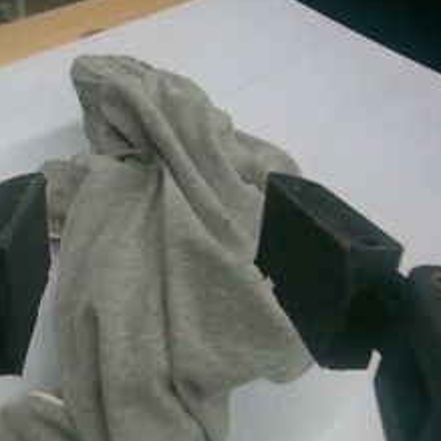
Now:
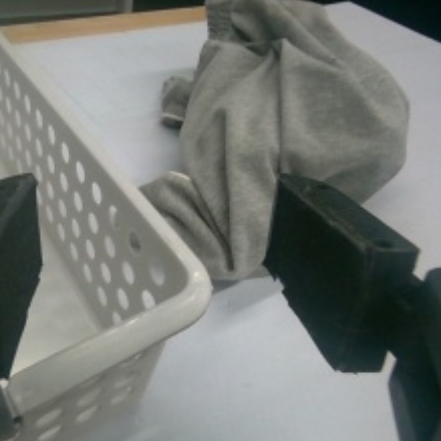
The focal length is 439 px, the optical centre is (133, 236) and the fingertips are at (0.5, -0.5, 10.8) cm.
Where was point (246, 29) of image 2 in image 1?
[122, 128]
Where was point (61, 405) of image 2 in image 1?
out of view
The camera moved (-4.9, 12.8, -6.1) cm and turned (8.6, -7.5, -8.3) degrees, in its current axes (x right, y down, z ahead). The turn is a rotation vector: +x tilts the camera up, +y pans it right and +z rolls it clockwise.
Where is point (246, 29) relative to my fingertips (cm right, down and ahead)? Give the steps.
Same point in image 1: (122, 128)
Lens distortion: small
With the camera's turn undone = (122, 128) rotated by (-8.6, 7.5, 8.3) degrees = (190, 199)
Parallax in y = 199 - 29 = 170 px
Pixels from centre = 199 - 236 = -37 px
Depth = (focal length × move down - pixels from centre × move ahead) / parallax = (439 × 12.8 - (-37) × (-6.1)) / 170 = (5619.2 - 225.7) / 170 = 5393.5 / 170 = 31.7 cm
Right of the camera ≈ 8.2 cm
Down from the camera ≈ -15.1 cm
From the fingertips = (right, down, depth) - fingertips = (8.2, -15.1, 31.7) - (0.5, -0.5, 10.8) = (7.7, -14.6, 20.9) cm
If I closed now, would that point be between the fingertips? no
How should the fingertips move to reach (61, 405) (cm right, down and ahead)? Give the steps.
Same point in image 1: out of view, so can't triangulate
Depth ≈ 14.3 cm
Right of the camera = (x - centre x) × depth / focal length = (61 - 133) × 14.3 / 439 = -2.3 cm
Down from the camera = (y - centre y) × depth / focal length = (405 - 236) × 14.3 / 439 = 5.5 cm
From the fingertips = (right, down, depth) - fingertips = (-2.3, 5.5, 14.3) - (0.5, -0.5, 10.8) = (-2.8, 6.0, 3.5) cm
If I closed now, would that point be between the fingertips? no
